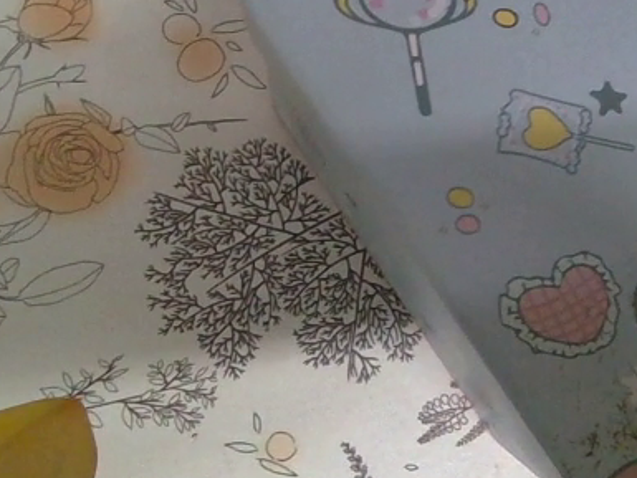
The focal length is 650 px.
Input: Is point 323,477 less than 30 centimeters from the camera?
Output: yes
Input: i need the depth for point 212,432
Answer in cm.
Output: approx. 17 centimeters
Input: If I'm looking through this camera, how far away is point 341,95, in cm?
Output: approx. 10 centimeters
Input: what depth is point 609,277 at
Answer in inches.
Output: approx. 4 inches
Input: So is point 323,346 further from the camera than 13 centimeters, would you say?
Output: yes
